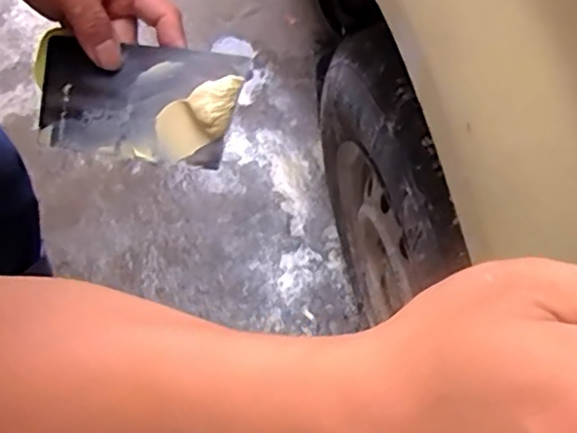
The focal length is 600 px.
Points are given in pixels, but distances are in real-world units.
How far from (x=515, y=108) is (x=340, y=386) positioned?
0.177m

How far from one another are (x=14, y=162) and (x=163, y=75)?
19.07 inches

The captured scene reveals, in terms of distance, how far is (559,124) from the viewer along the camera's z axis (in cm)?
27.1

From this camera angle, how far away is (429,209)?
1.605 feet

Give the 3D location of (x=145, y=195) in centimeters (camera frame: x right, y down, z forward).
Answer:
(-30.1, -4.5, 127.4)

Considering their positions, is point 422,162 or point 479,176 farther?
point 422,162

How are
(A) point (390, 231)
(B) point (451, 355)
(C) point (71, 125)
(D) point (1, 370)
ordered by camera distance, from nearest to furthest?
(B) point (451, 355) < (D) point (1, 370) < (C) point (71, 125) < (A) point (390, 231)

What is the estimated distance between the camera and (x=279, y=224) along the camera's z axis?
3.907ft

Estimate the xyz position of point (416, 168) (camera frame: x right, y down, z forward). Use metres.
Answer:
(0.106, -0.039, 0.498)

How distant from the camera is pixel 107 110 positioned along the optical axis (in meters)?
0.396

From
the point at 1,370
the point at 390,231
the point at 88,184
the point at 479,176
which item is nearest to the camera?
the point at 1,370

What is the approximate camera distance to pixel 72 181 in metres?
1.372

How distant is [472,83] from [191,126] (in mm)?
173

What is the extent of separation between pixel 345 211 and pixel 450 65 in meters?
0.578

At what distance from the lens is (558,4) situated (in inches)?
10.41

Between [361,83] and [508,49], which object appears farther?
[361,83]

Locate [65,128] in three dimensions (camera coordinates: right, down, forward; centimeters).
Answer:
(-14.7, -5.8, 39.9)

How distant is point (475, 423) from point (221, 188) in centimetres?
109.5

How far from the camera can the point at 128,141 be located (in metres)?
0.392

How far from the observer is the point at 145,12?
384 mm

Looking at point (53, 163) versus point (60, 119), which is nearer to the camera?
point (60, 119)

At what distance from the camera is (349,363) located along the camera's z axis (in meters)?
0.195
